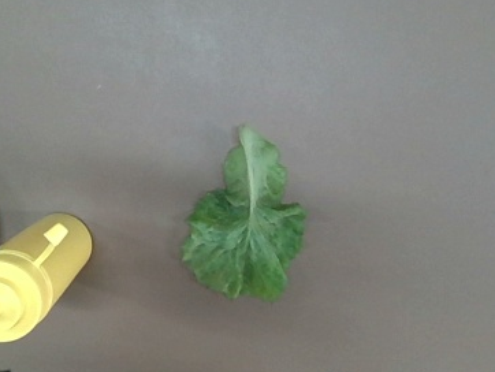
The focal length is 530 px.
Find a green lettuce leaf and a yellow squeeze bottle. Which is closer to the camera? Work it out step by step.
Green lettuce leaf: pixel (244, 241), depth ≈ 51.8 cm
Yellow squeeze bottle: pixel (12, 287), depth ≈ 36.4 cm
Compare the depths: 36.4 < 51.8
Answer: yellow squeeze bottle
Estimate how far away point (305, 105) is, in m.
0.512
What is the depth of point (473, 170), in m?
0.523
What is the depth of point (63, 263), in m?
0.430
